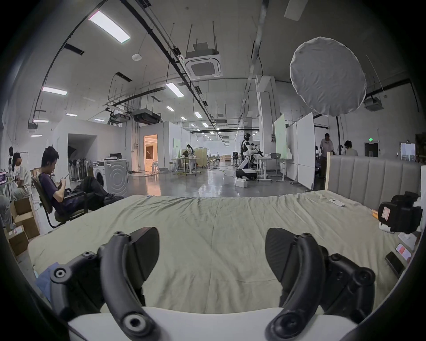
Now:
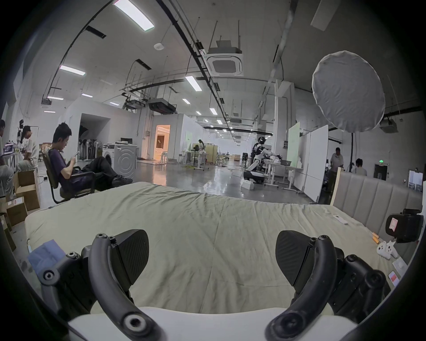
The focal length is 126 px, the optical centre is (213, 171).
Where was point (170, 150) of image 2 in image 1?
[160, 160]
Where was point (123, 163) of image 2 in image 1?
[115, 179]
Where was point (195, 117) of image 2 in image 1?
[180, 123]
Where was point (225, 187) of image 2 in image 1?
[220, 188]
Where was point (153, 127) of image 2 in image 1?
[140, 139]
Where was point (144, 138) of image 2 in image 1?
[133, 151]
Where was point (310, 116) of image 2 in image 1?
[294, 107]
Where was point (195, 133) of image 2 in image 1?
[182, 140]
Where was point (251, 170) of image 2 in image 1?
[243, 168]
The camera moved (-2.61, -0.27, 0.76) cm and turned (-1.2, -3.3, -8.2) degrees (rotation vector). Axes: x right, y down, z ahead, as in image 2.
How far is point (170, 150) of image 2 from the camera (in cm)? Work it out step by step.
Match in image 1: (160, 160)
Lens distortion: small
Without the rotation = (160, 160) rotated by (1.2, 3.3, 8.2) degrees = (170, 151)
Parallax in y = 151 - 150 = 1 px, too small to triangulate
Depth by eye ≈ 717.2 cm
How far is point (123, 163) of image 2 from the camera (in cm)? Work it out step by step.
Match in image 1: (115, 179)
Lens distortion: too large to triangulate
Depth by eye ≈ 210.6 cm
